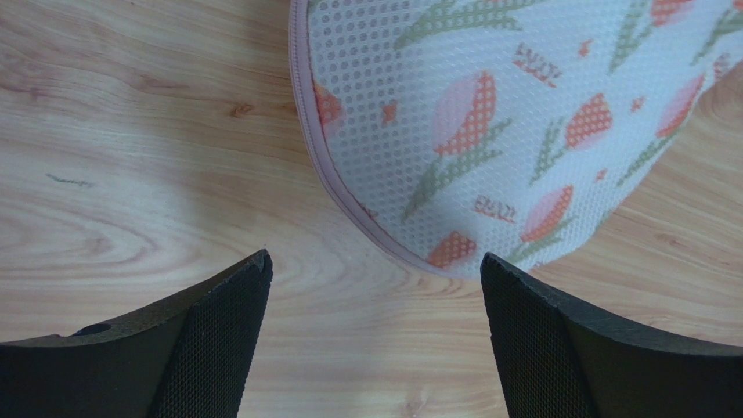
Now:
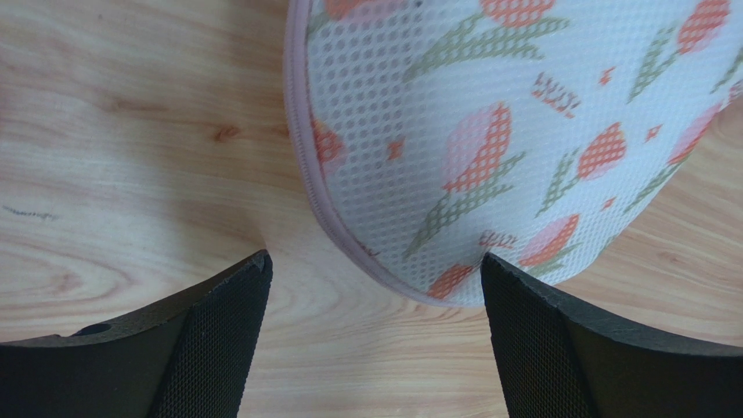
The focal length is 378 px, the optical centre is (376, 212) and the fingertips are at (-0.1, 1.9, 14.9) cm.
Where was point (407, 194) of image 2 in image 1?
[401, 156]
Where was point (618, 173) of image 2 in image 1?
[607, 145]
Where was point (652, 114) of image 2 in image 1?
[634, 85]
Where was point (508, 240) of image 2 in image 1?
[507, 211]
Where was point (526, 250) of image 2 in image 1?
[526, 224]
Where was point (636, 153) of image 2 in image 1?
[623, 124]
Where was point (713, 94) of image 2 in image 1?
[694, 66]
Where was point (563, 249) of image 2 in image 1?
[560, 223]
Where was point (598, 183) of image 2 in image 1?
[588, 153]
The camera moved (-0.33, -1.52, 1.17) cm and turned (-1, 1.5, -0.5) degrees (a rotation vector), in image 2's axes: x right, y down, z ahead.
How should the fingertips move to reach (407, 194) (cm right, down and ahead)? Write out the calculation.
In image 1: (401, 156)
Lens distortion: small
With the camera's turn undone = (401, 156) rotated by (1, -1.5, 0.5) degrees = (392, 150)
Parallax in y = 150 − 194 = -44 px
Pixels from centre = 150 − 212 = -62 px
Depth = (focal length × move down − pixels from centre × move ahead) / parallax = (378 × (-1.52) − (-62) × 1.17) / (-44) = (-574.56 − (-72.54)) / (-44) = -502.02 / (-44) = 11.4 cm
Right of the camera = (x − centre x) × depth / focal length = (407 − 376) × 11.4 / 378 = 0.9 cm
Down from the camera = (y − centre y) × depth / focal length = (194 − 212) × 11.4 / 378 = -0.5 cm
From the fingertips = (right, down, depth) − fingertips = (0.9, -0.5, 11.4) − (-0.1, 1.9, 14.9) = (1.0, -2.4, -3.5) cm
Between the fingers? no
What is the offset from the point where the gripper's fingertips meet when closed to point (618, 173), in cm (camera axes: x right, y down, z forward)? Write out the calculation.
In image 1: (607, 145)
Lens distortion: small
With the camera's turn undone = (607, 145) rotated by (1, -1.5, 0.5) degrees = (595, 141)
Parallax in y = 141 − 173 = -32 px
Pixels from centre = 141 − 212 = -71 px
Depth = (focal length × move down − pixels from centre × move ahead) / parallax = (378 × (-1.52) − (-71) × 1.17) / (-32) = (-574.56 − (-83.07)) / (-32) = -491.49 / (-32) = 15.4 cm
Right of the camera = (x − centre x) × depth / focal length = (618 − 376) × 15.4 / 378 = 9.9 cm
Down from the camera = (y − centre y) × depth / focal length = (173 − 212) × 15.4 / 378 = -1.6 cm
From the fingertips = (right, down, depth) − fingertips = (9.9, -1.6, 15.4) − (-0.1, 1.9, 14.9) = (10.0, -3.5, 0.5) cm
Between the fingers? no
